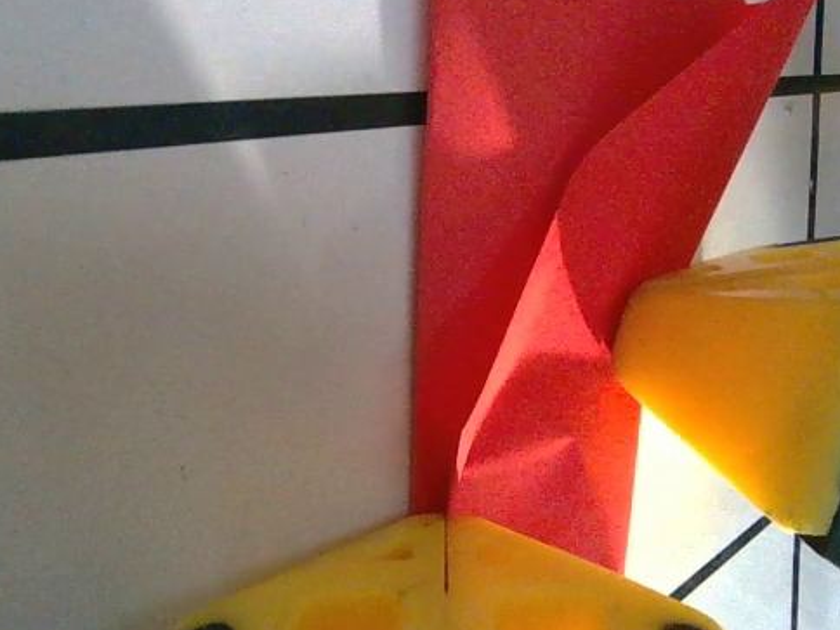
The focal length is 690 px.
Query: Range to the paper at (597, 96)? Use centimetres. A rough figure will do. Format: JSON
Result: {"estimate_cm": 10}
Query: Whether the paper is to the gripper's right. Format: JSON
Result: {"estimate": true}
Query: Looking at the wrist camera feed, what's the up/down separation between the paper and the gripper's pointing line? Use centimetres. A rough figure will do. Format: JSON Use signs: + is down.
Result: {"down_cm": -5}
